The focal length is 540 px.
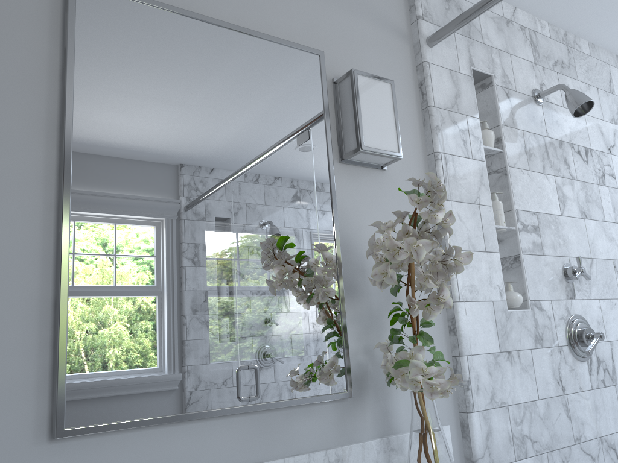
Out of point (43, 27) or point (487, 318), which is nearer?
point (43, 27)

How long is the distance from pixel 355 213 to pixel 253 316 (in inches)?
18.2

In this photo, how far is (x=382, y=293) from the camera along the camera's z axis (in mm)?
1529

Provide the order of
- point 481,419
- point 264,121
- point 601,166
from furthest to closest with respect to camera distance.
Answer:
1. point 601,166
2. point 481,419
3. point 264,121

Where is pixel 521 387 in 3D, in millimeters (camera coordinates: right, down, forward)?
(1617, 1186, 4068)

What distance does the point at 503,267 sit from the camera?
477cm

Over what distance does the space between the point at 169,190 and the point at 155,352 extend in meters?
0.36

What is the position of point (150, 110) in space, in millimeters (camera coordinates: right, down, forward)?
(-363, -277, 1227)

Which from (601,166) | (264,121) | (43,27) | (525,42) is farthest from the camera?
(525,42)

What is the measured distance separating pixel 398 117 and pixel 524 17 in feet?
15.7

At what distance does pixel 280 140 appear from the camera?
1.41 m

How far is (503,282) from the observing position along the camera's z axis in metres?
4.59

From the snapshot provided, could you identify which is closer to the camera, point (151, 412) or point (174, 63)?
point (151, 412)

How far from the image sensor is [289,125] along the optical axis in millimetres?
1441

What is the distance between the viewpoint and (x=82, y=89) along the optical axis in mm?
1149

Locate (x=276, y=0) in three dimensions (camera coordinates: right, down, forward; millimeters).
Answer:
(-93, -669, 1548)

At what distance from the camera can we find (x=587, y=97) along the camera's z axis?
15.9ft

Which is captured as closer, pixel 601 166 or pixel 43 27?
pixel 43 27

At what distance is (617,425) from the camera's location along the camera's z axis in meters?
3.75

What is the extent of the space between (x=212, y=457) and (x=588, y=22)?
5.79m

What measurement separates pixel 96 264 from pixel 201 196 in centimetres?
29

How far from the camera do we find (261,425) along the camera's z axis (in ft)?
4.06

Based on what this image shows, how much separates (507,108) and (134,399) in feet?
16.8
